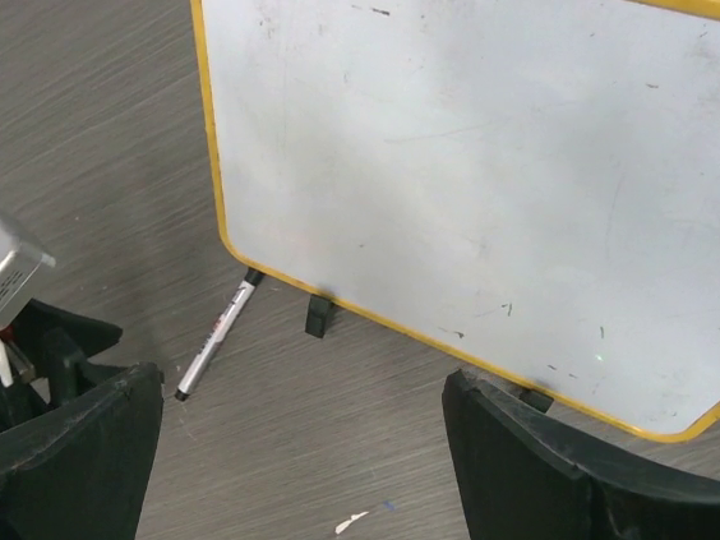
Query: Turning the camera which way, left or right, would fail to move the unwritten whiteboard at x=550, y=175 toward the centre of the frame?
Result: left
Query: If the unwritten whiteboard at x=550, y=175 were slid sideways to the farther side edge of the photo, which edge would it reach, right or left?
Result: left
